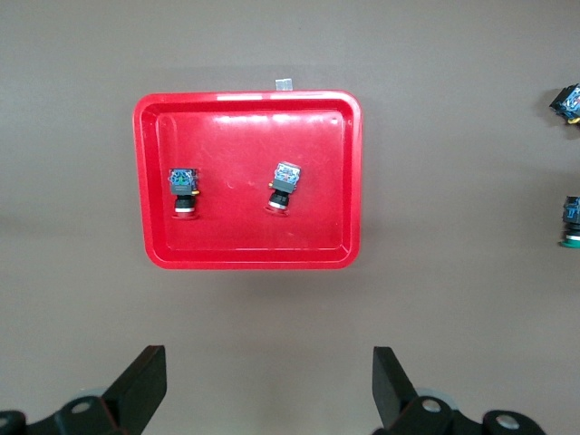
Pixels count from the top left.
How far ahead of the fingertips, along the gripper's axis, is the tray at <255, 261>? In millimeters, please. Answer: 380 mm in the pointing direction.
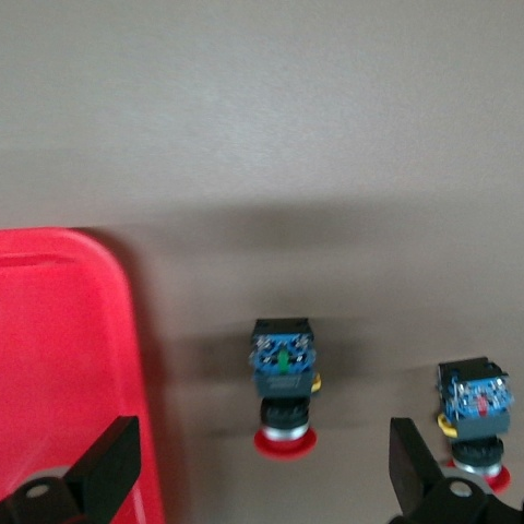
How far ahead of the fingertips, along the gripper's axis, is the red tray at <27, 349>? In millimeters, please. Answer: 89 mm in the pointing direction.
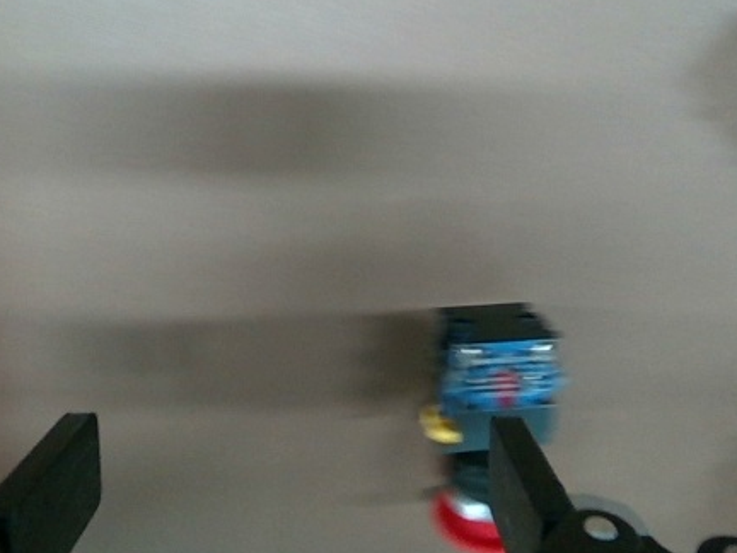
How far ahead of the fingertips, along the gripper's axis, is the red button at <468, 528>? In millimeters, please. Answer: 51 mm in the pointing direction.
